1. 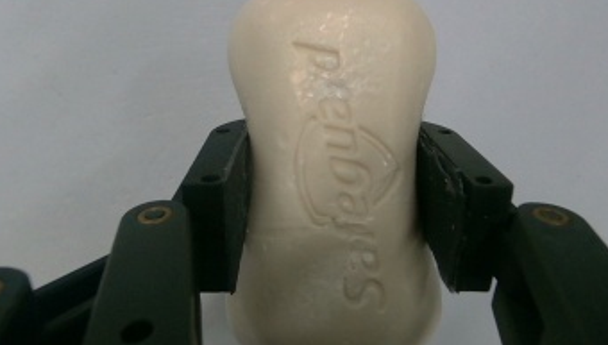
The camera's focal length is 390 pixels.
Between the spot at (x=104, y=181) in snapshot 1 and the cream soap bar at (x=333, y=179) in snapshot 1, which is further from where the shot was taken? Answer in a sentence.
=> My answer is the spot at (x=104, y=181) in snapshot 1.
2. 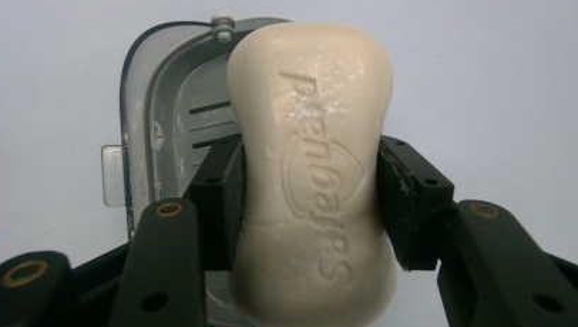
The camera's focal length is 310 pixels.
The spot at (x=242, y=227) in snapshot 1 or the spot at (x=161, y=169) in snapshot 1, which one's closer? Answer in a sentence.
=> The spot at (x=242, y=227) in snapshot 1 is in front.
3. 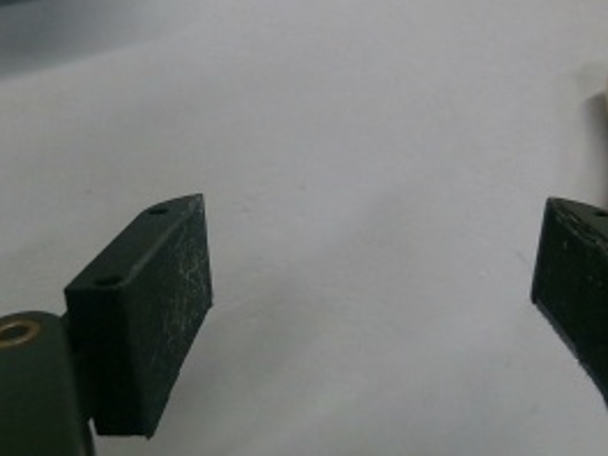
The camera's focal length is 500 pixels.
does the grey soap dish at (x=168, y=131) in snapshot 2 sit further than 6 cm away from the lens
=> yes
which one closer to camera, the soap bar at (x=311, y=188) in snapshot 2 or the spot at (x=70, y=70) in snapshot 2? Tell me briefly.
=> Looks like the soap bar at (x=311, y=188) in snapshot 2.
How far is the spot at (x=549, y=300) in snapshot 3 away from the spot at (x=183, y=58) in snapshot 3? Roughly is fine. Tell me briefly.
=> About 14 cm.
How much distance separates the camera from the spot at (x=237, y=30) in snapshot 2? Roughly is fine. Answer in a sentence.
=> I'd estimate 13 cm.
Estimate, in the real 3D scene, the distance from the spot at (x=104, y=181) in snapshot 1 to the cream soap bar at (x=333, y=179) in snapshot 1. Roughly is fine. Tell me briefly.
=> Roughly 9 cm in a straight line.
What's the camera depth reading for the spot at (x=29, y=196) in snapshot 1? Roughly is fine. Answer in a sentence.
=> It's roughly 13 cm from the lens.
